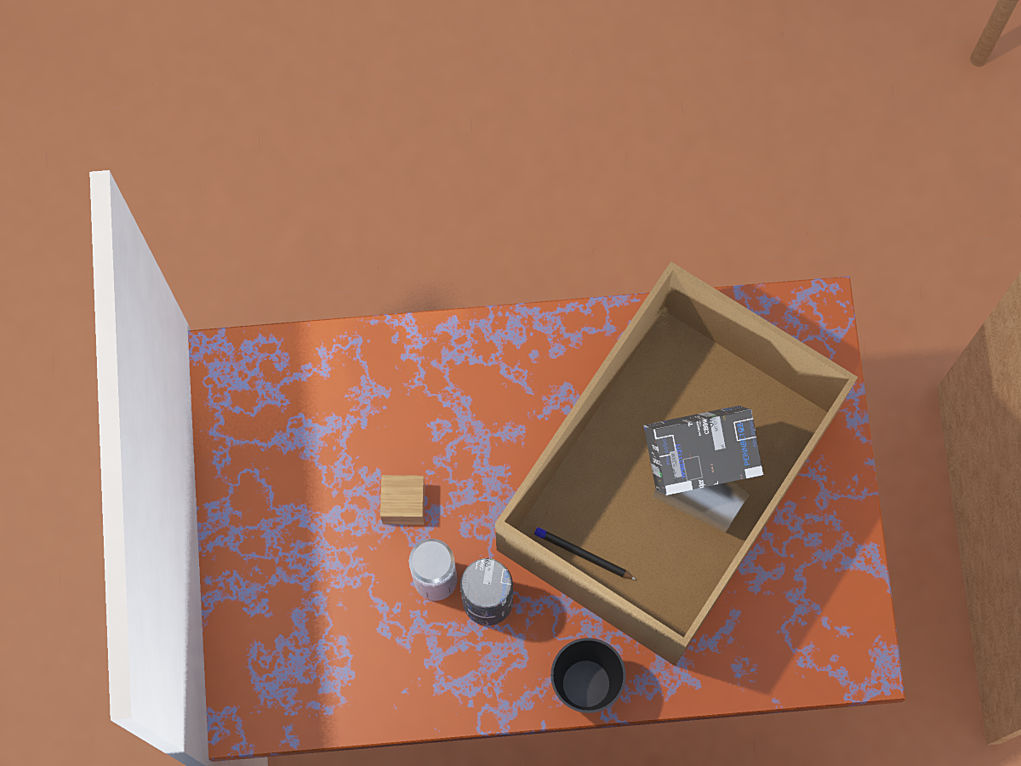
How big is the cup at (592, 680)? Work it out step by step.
Real size ≈ 8.9 cm
Opposite edges: (561, 649), (614, 702)
Size in the image = √((614 − 561)² + (702 − 649)²) = 75 px
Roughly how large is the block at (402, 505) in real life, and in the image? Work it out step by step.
Real size ≈ 5.9 cm
Opposite edges: (402, 523), (403, 475)
Size in the image = √((403 − 402)² + (523 − 475)²) = 48 px
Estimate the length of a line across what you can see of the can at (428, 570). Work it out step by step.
Real size ≈ 5.1 cm
Opposite edges: (411, 575), (454, 564)
Size in the image = √((454 − 411)² + (575 − 564)²) = 44 px
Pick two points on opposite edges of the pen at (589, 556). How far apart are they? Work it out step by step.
Real size ≈ 13.4 cm
Opposite edges: (535, 530), (634, 578)
Size in the image = √((634 − 535)² + (578 − 530)²) = 110 px
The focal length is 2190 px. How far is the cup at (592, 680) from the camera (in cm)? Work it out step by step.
Depth = focal length × real size ÷ size in the image = 2190 × 8.9 ÷ 75 = 259.9 cm
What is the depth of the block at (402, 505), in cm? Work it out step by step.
Depth = focal length × real size ÷ size in the image = 2190 × 5.9 ÷ 48 = 269.2 cm
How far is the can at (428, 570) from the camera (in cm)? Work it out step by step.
Depth = focal length × real size ÷ size in the image = 2190 × 5.1 ÷ 44 = 253.8 cm
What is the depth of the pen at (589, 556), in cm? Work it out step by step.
Depth = focal length × real size ÷ size in the image = 2190 × 13.4 ÷ 110 = 266.8 cm
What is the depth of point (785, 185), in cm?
352.7
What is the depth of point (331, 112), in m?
3.56
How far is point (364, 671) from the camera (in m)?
2.65
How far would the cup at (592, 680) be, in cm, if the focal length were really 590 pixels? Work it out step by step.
Depth = focal length × real size ÷ size in the image = 590 × 8.9 ÷ 75 = 70.0 cm
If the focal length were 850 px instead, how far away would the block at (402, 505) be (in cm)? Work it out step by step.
Depth = focal length × real size ÷ size in the image = 850 × 5.9 ÷ 48 = 104.5 cm
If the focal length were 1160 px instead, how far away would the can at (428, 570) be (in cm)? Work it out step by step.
Depth = focal length × real size ÷ size in the image = 1160 × 5.1 ÷ 44 = 134.5 cm
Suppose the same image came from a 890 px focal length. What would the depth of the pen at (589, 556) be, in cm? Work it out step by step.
Depth = focal length × real size ÷ size in the image = 890 × 13.4 ÷ 110 = 108.4 cm
